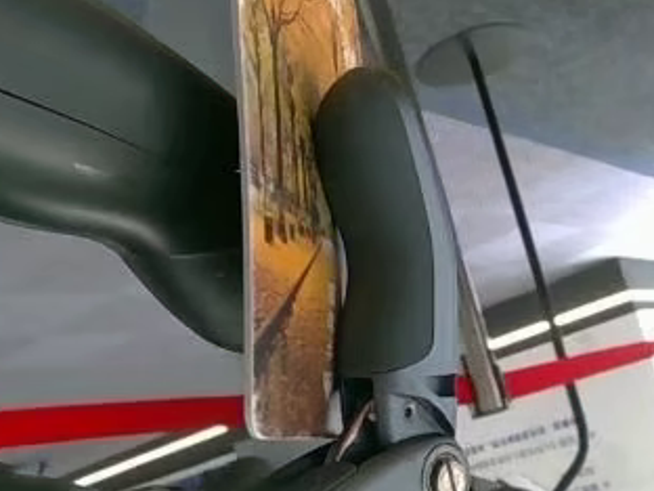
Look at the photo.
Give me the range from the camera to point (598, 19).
2.39 m or so.
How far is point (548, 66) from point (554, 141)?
Around 0.72 m, point to point.
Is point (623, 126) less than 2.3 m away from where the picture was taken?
No
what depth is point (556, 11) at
Roughly 2.30 m.
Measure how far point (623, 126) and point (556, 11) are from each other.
That's roughly 1.13 m.
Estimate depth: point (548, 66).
2.62 m, roughly.
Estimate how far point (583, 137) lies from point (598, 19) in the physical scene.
About 0.95 m, straight-line.
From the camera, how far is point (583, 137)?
About 3.30 m from the camera.
